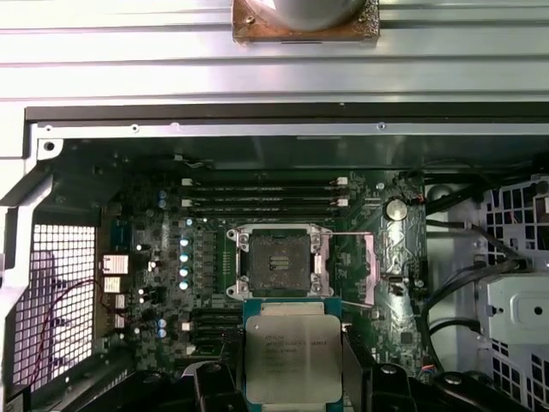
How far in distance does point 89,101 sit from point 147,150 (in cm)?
14.6

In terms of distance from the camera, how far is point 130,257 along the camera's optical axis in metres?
0.32

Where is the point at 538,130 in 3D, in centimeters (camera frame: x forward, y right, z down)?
(18.4, 14.5, -4.3)

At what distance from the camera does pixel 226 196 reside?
0.34 metres

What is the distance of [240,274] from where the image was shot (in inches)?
12.96

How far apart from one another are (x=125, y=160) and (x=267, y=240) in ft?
0.48

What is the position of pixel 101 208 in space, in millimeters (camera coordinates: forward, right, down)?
(308, -156, -1)

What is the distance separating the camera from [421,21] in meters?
0.36

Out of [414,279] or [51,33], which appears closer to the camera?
[414,279]

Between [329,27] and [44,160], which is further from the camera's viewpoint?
[329,27]

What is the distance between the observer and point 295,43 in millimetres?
363

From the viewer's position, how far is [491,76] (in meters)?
0.35

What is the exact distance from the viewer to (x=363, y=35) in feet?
1.16

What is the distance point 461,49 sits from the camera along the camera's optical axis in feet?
1.17

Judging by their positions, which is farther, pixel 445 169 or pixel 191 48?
pixel 191 48

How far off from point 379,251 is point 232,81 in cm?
23.1

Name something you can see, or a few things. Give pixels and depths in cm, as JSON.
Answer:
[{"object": "cpu cover", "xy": [371, 269], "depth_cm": 27.6}, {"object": "computer case", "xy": [207, 116], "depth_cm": 18.9}, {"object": "green motherboard", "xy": [154, 284], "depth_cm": 33.2}]

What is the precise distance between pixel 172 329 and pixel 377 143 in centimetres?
25.1
